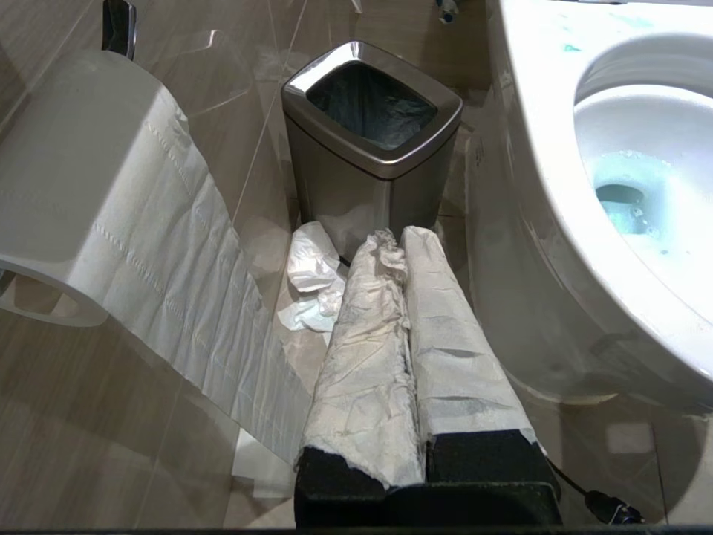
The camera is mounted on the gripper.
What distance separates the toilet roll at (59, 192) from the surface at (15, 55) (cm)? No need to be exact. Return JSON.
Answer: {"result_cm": 12}
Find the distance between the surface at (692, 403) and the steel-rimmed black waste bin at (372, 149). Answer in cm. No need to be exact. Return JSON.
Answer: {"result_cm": 43}
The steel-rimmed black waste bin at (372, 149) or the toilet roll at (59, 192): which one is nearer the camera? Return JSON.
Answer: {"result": "toilet roll"}
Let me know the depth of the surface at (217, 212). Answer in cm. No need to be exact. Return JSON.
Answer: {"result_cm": 28}
